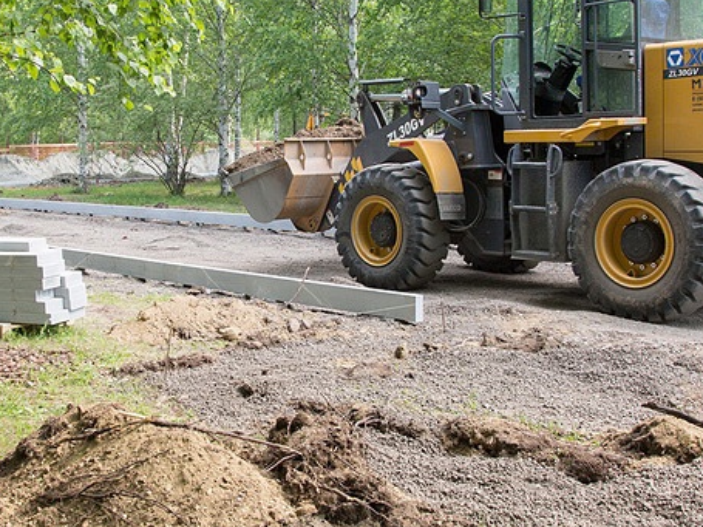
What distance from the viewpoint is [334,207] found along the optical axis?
38.6 feet

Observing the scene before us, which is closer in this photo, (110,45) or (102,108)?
(110,45)

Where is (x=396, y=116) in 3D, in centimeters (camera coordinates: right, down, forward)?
(51, -173, 1121)

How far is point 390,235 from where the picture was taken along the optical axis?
1026 centimetres

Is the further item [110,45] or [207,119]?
[207,119]

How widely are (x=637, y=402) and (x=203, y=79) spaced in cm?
2120

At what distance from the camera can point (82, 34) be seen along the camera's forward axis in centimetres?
449

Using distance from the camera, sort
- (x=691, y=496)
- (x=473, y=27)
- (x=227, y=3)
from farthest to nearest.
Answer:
1. (x=473, y=27)
2. (x=227, y=3)
3. (x=691, y=496)

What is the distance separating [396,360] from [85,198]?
65.8 feet

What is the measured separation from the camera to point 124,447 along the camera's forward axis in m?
4.35

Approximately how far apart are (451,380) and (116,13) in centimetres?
325

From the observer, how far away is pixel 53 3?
4.37 meters

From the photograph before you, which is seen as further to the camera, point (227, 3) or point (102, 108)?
point (102, 108)

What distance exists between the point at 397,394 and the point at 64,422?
7.11 ft

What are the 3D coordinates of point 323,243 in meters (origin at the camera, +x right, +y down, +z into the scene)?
(-0.45, -0.32, 14.83)

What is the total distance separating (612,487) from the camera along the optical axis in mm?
4369

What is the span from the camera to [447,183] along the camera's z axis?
32.2ft

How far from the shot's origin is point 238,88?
25.5 metres

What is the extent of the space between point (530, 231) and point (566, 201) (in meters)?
0.51

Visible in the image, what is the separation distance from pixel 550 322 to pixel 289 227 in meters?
9.10

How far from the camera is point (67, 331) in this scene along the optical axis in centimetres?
793

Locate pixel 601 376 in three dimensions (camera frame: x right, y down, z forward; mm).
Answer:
(1605, 724, 6389)

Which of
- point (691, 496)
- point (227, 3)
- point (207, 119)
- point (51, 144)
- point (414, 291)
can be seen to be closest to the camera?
point (691, 496)
